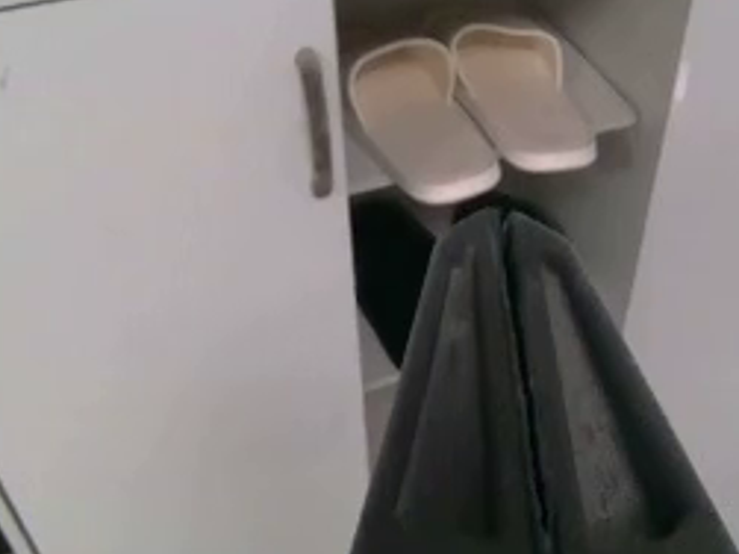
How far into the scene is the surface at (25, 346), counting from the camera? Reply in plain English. It's roughly 519 mm from the lens.
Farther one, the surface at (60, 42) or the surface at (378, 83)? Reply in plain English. I think the surface at (378, 83).
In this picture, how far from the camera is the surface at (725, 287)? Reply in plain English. Roughly 642 mm.
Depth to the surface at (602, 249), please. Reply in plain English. 715 mm, roughly.
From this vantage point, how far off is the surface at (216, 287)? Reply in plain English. Maybe 536 mm.
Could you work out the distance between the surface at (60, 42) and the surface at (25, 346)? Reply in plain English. I get 177 mm.
